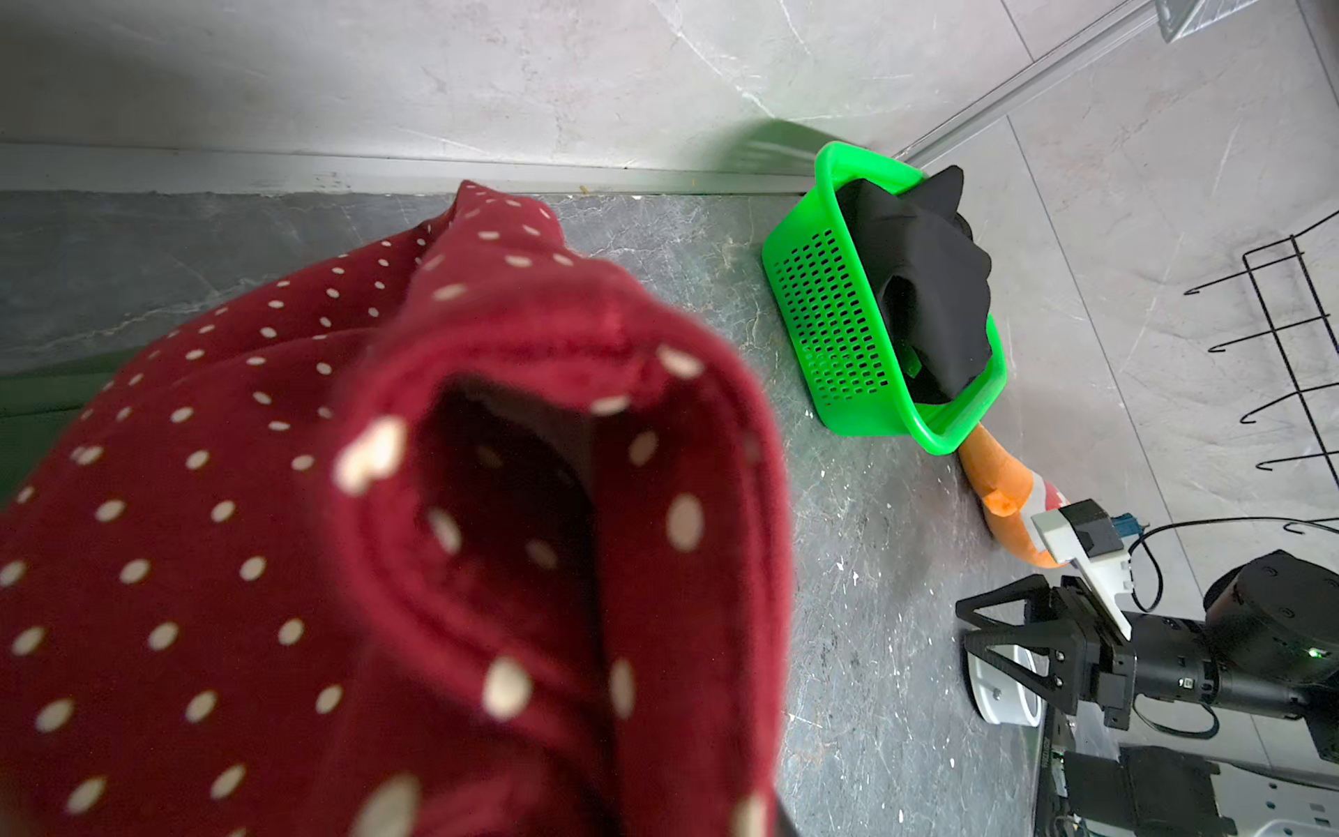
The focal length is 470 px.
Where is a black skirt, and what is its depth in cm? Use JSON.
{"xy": [928, 290], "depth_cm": 38.9}
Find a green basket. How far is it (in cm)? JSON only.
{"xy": [818, 311], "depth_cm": 40.5}
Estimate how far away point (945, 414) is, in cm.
45.5
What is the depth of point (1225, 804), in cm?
45.8
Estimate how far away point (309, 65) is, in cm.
18.1
